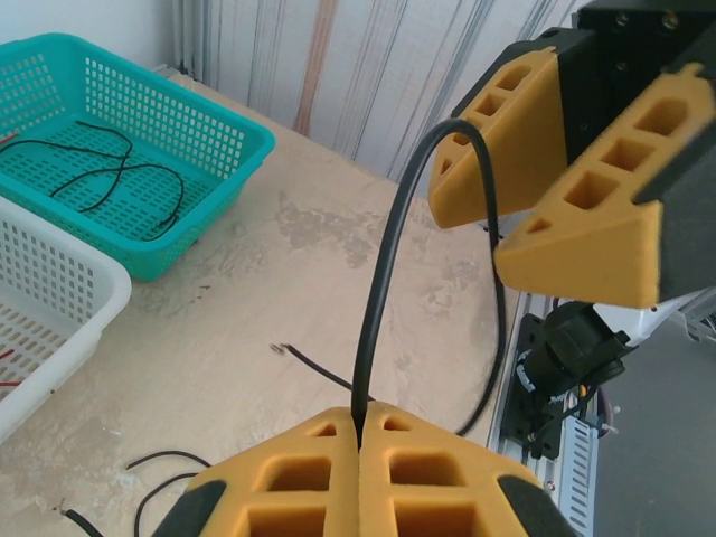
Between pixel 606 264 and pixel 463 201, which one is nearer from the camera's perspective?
pixel 606 264

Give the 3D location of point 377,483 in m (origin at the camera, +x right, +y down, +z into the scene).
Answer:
(0.003, 0.031, 0.061)

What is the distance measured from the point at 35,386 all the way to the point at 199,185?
0.371 meters

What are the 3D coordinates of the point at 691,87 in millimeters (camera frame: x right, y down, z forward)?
(80, -42, 102)

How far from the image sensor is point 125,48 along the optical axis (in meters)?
0.777

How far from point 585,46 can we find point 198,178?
56.9cm

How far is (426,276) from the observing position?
635mm

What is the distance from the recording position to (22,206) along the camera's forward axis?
422 millimetres

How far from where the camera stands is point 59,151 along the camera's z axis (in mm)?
590

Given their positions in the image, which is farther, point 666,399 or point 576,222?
point 666,399

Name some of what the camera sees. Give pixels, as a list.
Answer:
- black cable (375, 291)

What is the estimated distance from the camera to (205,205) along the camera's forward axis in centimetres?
46.3

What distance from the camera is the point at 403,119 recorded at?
2.474ft

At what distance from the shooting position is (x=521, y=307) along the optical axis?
0.650 meters

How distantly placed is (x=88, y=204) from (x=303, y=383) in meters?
0.355

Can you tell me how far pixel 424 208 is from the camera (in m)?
0.738

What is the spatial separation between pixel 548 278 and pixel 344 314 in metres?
0.445
